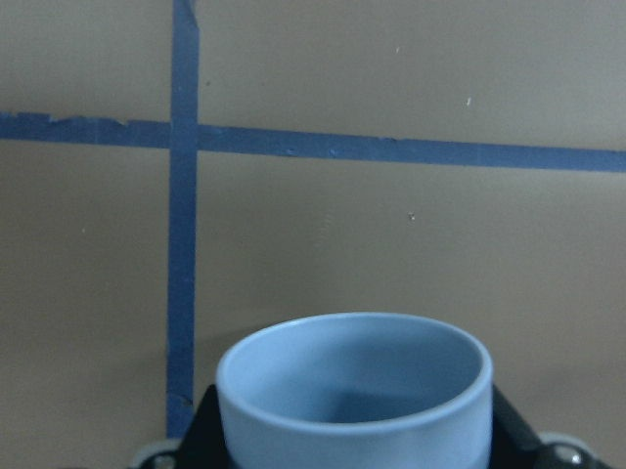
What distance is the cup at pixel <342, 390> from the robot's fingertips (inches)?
0.4 inches.
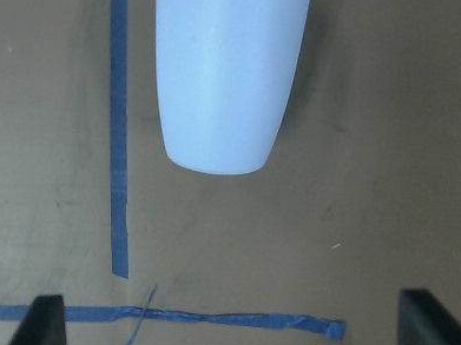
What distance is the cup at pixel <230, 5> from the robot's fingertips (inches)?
5.3 inches.
